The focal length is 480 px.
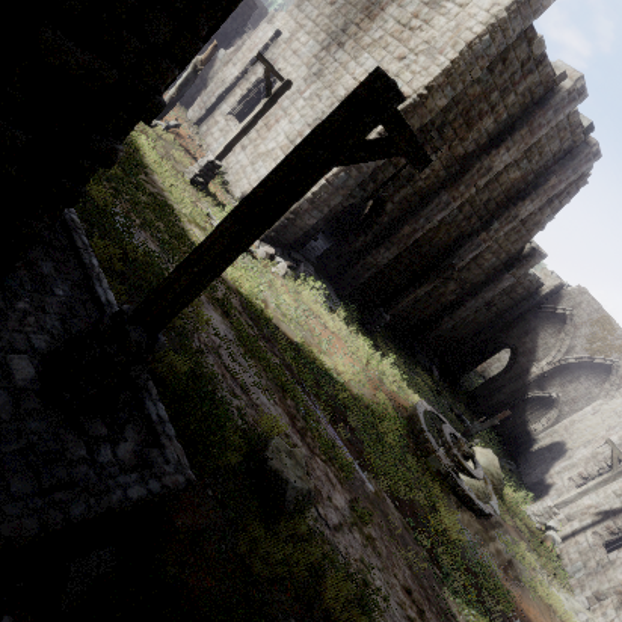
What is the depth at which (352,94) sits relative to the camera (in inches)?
171

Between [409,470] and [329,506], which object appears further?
[409,470]

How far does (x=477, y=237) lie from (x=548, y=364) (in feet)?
42.7

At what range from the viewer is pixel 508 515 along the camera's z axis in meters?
18.7

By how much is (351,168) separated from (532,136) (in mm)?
7831

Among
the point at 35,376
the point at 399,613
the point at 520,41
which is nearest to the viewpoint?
the point at 35,376

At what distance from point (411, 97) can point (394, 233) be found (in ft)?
20.0

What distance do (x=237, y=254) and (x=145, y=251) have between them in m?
6.39

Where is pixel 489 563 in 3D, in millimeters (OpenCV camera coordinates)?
(4830, 6913, 14098)

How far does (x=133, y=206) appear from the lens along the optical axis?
460 inches

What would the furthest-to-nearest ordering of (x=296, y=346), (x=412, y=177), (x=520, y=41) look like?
1. (x=412, y=177)
2. (x=520, y=41)
3. (x=296, y=346)

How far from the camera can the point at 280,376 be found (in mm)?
11399

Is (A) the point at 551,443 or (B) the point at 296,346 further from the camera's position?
(A) the point at 551,443

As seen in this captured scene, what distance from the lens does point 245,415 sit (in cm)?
918

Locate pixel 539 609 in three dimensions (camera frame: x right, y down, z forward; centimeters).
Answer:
(644, 848, 1485)

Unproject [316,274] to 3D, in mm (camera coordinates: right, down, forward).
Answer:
(149, -1633, 20909)

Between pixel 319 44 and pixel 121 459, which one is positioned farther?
pixel 319 44

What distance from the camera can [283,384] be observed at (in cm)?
1146

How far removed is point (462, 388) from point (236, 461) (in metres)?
28.9

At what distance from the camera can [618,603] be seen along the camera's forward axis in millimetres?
18061

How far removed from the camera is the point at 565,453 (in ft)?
94.7

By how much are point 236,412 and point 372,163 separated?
37.4 ft

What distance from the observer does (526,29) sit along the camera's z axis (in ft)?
53.1
